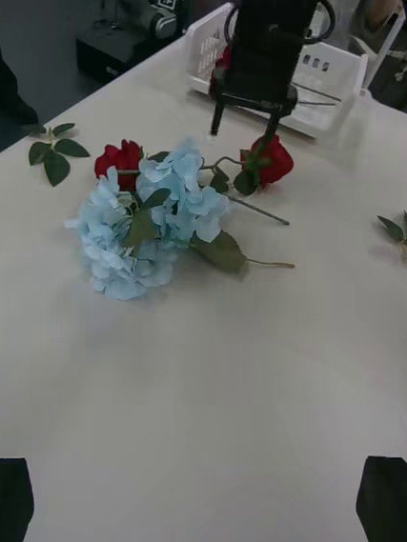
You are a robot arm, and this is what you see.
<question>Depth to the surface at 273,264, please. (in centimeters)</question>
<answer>55.5 cm.</answer>
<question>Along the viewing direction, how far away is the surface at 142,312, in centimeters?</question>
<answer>45.5 cm.</answer>
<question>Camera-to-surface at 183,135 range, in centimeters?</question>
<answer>72.4 cm.</answer>
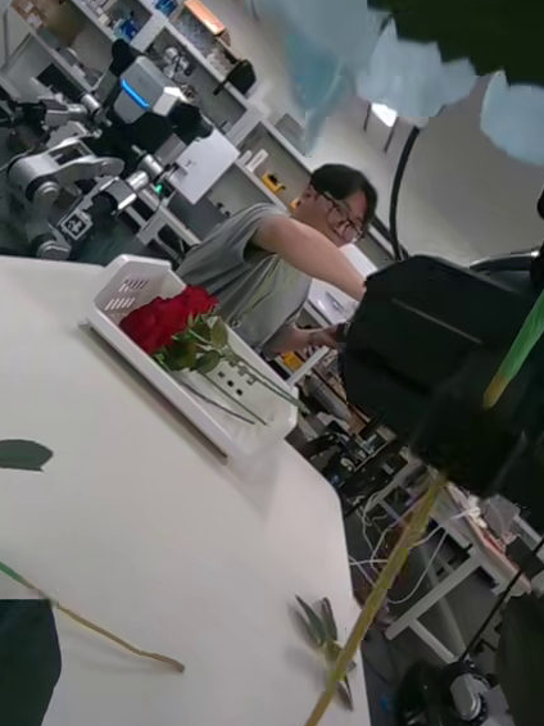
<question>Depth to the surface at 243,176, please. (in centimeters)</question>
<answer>572.9 cm.</answer>
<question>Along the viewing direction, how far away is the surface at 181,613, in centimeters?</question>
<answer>44.3 cm.</answer>
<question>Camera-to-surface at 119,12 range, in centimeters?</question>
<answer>550.0 cm.</answer>
